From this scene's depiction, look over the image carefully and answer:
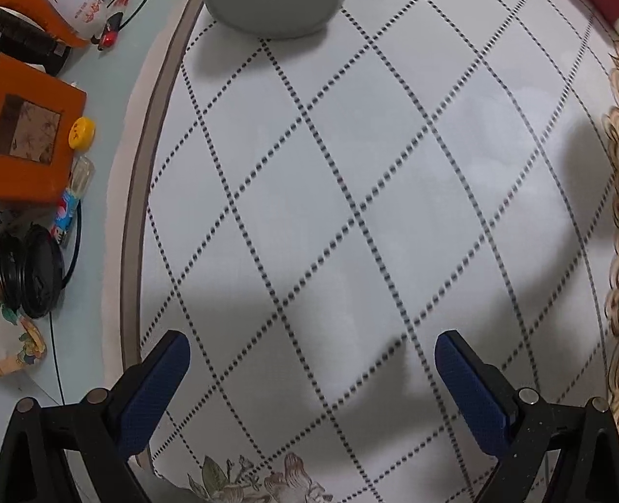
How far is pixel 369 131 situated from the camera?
5.63 inches

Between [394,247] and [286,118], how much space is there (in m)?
0.090

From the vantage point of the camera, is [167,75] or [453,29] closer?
[453,29]

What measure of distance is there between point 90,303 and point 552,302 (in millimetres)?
318

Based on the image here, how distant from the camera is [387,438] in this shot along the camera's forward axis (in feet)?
0.457

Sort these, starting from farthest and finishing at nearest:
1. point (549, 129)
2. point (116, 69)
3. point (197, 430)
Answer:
point (116, 69), point (197, 430), point (549, 129)

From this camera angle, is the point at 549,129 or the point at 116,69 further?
the point at 116,69

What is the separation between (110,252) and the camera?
0.182 m

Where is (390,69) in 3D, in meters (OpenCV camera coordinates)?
(0.045, -0.102, 0.141)

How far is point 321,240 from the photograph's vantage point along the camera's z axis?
148mm

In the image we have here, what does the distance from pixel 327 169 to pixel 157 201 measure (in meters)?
0.109

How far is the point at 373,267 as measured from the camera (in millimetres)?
143

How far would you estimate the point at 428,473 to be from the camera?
133mm

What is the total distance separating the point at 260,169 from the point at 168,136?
0.074 m

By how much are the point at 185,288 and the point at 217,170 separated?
7.2cm

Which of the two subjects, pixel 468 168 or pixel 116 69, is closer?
pixel 468 168

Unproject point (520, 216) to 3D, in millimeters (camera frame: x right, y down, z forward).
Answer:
(109, -18, 126)

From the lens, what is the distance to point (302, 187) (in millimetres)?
150

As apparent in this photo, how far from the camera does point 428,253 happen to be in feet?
0.450

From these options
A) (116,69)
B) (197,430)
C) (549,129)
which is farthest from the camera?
(116,69)

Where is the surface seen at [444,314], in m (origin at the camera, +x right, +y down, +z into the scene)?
(0.066, 0.032, 0.135)

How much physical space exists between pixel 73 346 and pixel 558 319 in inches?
14.44

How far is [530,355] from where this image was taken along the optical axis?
12.3 cm
